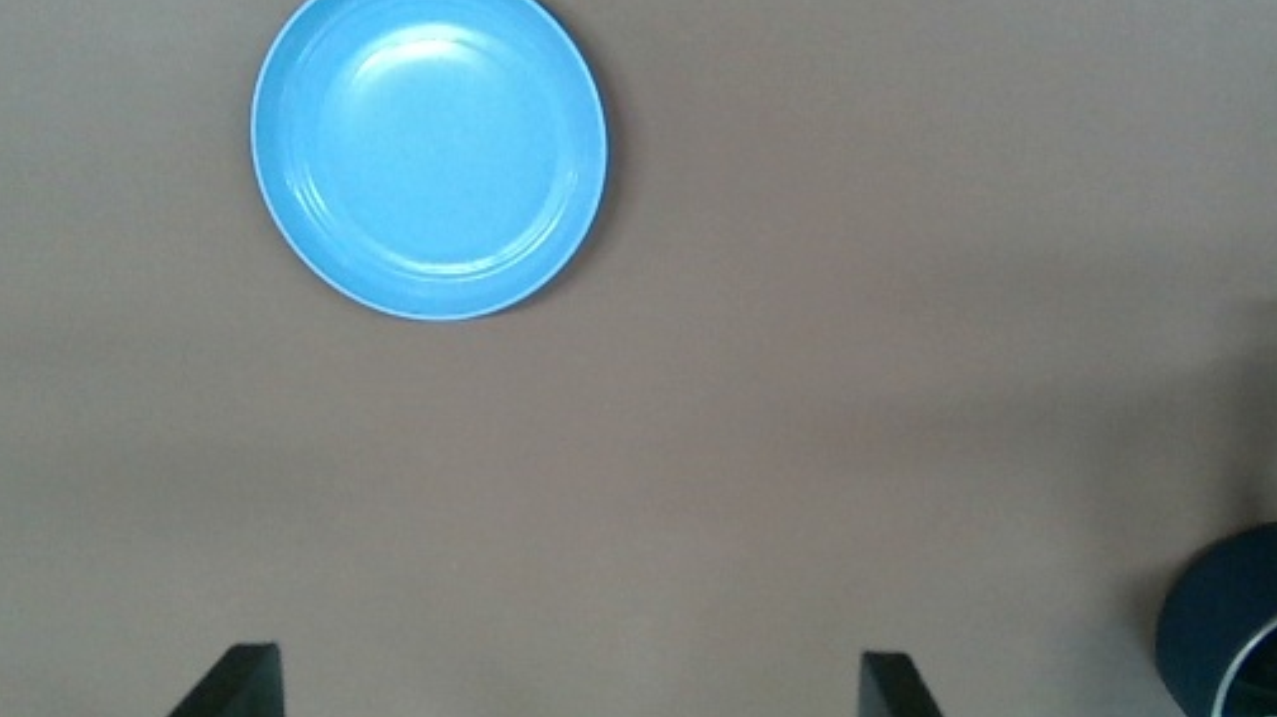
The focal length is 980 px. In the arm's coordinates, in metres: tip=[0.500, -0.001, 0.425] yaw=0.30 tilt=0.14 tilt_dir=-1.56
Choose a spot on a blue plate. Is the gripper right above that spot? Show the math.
Blue plate: at (429, 135)
Spot straight below the gripper: (647, 238)
Offset right in the picture ≈ -0.124 m
Offset up in the picture ≈ 0.062 m
Picture right, in the arm's axes = (cos(yaw), sin(yaw)) = (cos(0.30), sin(0.30)) = (0.955, 0.296)
Picture up, in the arm's axes = (-sin(yaw), cos(yaw)) = (-0.296, 0.955)
Move = offset right × picture right + offset up × picture up = -0.124 × (0.955, 0.296) + 0.062 × (-0.296, 0.955) = (-0.137, 0.023) m
New position = tip + move = (0.500, -0.001) + (-0.137, 0.023) = (0.363, 0.022) m
Distance to move = √((-0.137)² + 0.023²) = 0.139 m
Lined up (within 0.02 m)? 0.139 ≥ 0.02, so no
